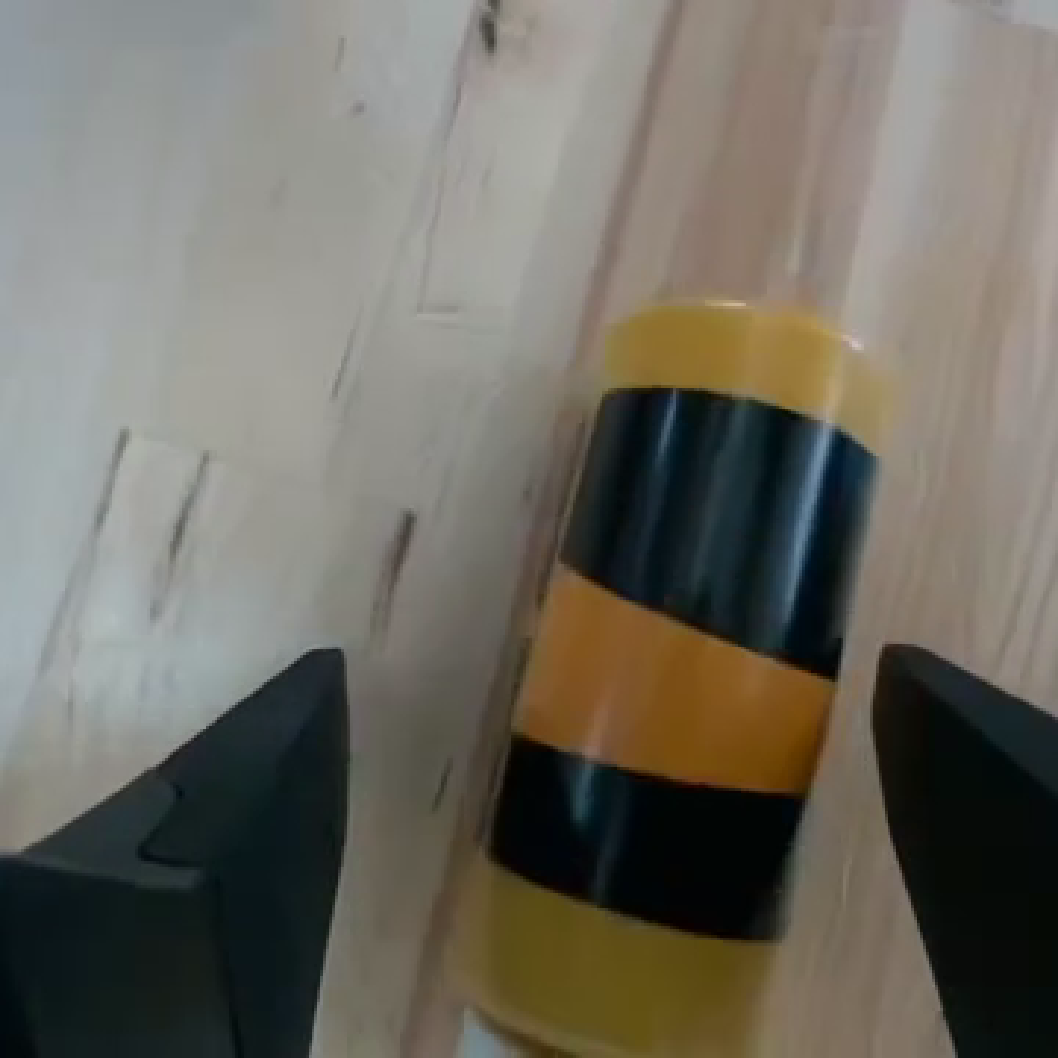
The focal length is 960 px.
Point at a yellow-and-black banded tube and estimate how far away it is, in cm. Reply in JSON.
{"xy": [624, 883], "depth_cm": 9.2}
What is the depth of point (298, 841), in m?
0.083
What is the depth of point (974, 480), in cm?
13.0
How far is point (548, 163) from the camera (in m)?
0.128
